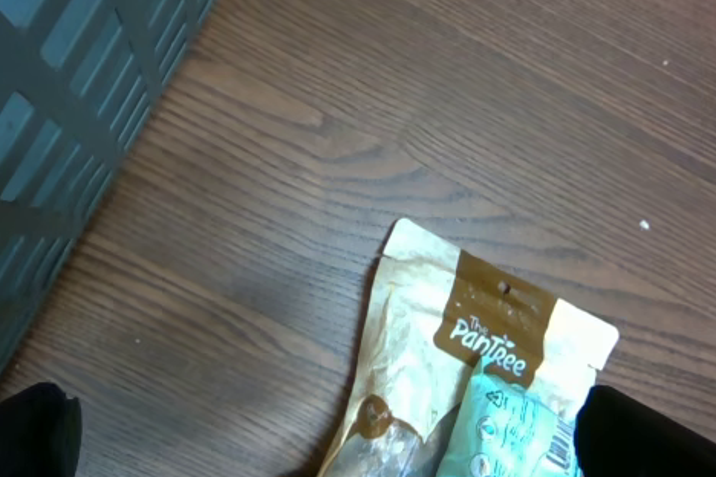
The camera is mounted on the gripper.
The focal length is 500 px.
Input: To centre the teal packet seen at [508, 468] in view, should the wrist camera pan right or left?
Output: Right.
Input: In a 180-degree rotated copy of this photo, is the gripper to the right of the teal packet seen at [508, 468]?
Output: Yes.
